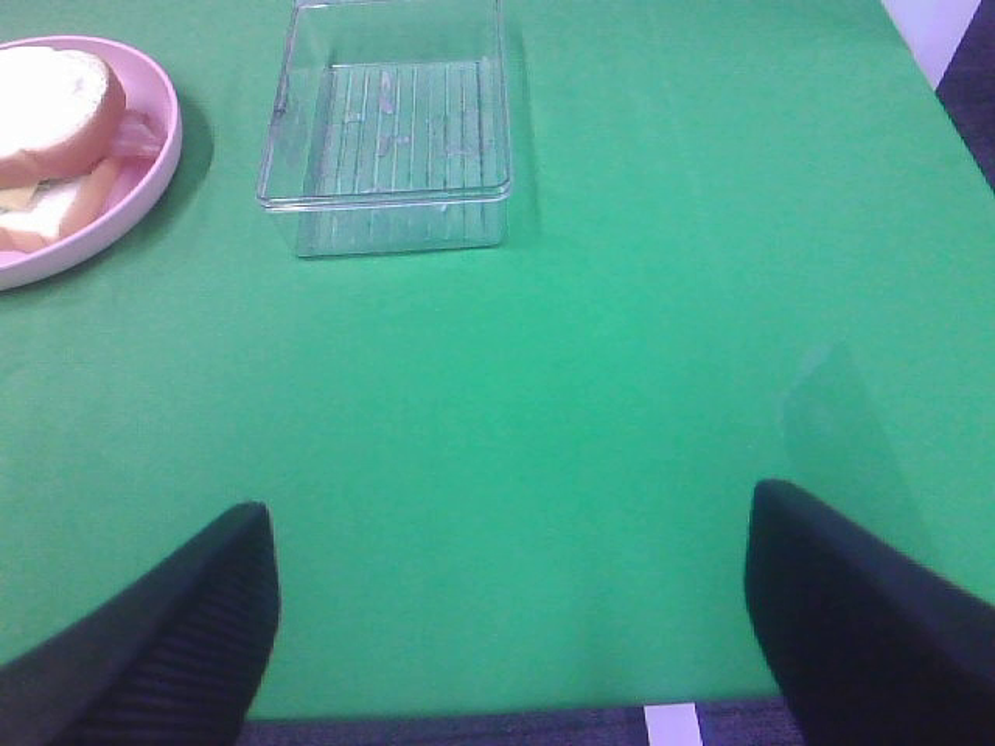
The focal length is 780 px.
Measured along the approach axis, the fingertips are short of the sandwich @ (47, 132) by 342 mm.
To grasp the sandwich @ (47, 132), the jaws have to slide left.
